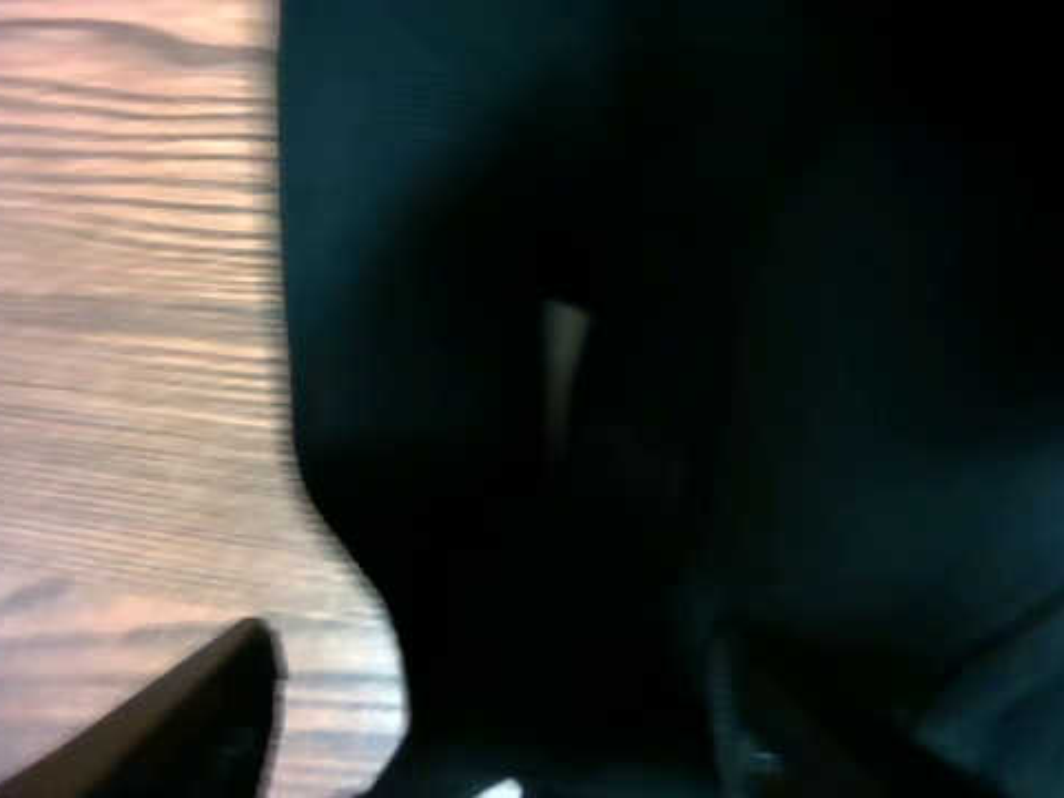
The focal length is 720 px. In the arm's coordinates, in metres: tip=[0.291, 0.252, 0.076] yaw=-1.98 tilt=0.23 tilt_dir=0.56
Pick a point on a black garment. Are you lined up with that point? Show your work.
Black garment: at (852, 198)
Where the gripper would land: (565, 433)
Gap right in the image ≈ 0.059 m
Gap up in the image ≈ 0.056 m
Image right, in the arm's axes = (cos(yaw), sin(yaw)) = (cos(-1.98), sin(-1.98)) = (-0.398, -0.917)
Image up, in the arm's axes = (-sin(yaw), cos(yaw)) = (0.917, -0.398)
Move = gap right · image right + gap up · image up = 0.059 · (-0.398, -0.917) + 0.056 · (0.917, -0.398) = (0.028, -0.076) m
New position = tip + move = (0.291, 0.252) + (0.028, -0.076) = (0.319, 0.176) m
Distance to move = √(0.028² + (-0.076)²) = 0.081 m
Lined up (within 0.02 m)? 0.081 ≥ 0.02, so no
